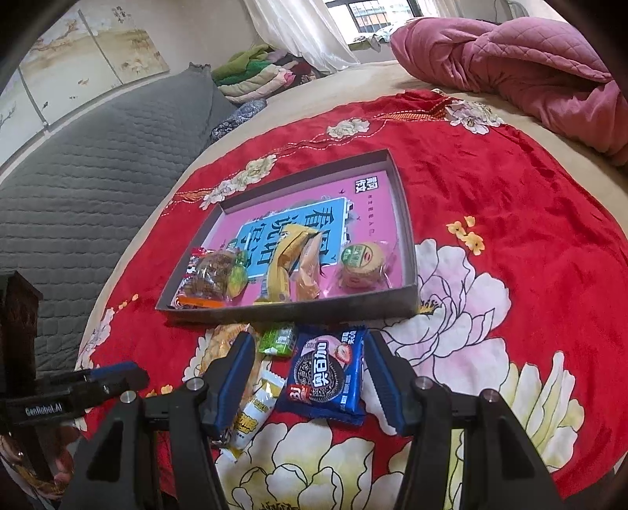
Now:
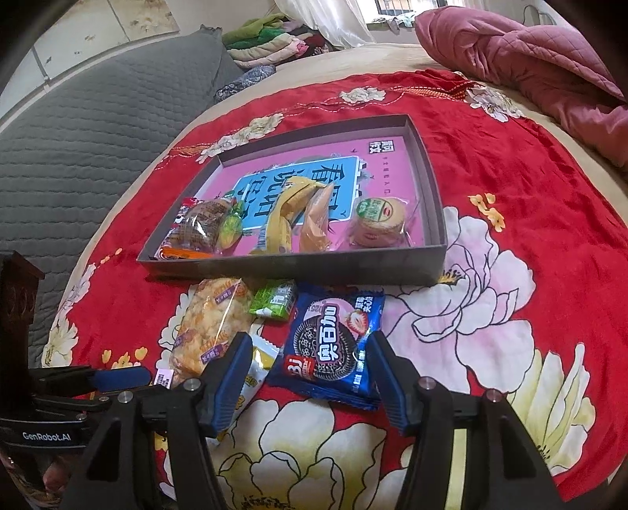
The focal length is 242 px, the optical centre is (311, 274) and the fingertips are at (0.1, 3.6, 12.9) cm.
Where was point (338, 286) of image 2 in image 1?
[332, 324]
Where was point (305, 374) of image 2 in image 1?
[303, 399]
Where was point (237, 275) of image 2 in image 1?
[246, 321]
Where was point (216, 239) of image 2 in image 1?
[225, 288]
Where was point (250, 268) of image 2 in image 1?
[256, 314]
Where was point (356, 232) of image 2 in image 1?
[343, 276]
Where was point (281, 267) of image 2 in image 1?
[282, 312]
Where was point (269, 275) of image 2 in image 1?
[273, 319]
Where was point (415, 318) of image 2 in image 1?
[398, 346]
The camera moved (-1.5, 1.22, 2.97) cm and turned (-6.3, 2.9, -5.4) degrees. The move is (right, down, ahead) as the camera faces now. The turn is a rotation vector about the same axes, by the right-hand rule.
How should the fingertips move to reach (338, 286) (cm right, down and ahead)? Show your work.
Match in image 1: (332, 324)
Lens distortion: small
Corrected for the turn = (332, 324) rotated by (6.3, -2.9, 5.4) degrees = (316, 298)
Disparity in x = 316 - 338 = -22 px
Pixels from centre = 316 - 311 = 5 px
Depth = (focal length * move right - pixels from centre * move ahead) / disparity = (242 * (-1.5) - 5 * 2.97) / (-22) = (-363 - 14.85) / (-22) = -377.85 / (-22) = 17.2 cm
Right of the camera = (x - centre x) * depth / focal length = (338 - 311) * 17.2 / 242 = 1.9 cm
Down from the camera = (y - centre y) * depth / focal length = (286 - 274) * 17.2 / 242 = 0.9 cm
From the fingertips = (right, down, depth) - fingertips = (1.9, 0.9, 17.2) - (0.1, 3.6, 12.9) = (1.8, -2.7, 4.3) cm
If I closed now, would that point be between the fingertips? no
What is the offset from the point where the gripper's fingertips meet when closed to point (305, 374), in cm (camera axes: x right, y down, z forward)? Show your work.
Match in image 1: (303, 399)
Lens distortion: small
Corrected for the turn = (303, 399) rotated by (6.3, -2.9, 5.4) degrees = (281, 366)
Disparity in x = 281 - 305 = -24 px
Pixels from centre = 281 - 311 = -30 px
Depth = (focal length * move right - pixels from centre * move ahead) / disparity = (242 * (-1.5) - (-30) * 2.97) / (-24) = (-363 - (-89.1)) / (-24) = -273.9 / (-24) = 11.4 cm
Right of the camera: about -0.3 cm
Down from the camera: about 5.0 cm
From the fingertips = (right, down, depth) - fingertips = (-0.3, 5.0, 11.4) - (0.1, 3.6, 12.9) = (-0.4, 1.4, -1.5) cm
If I closed now, would that point be between the fingertips? yes
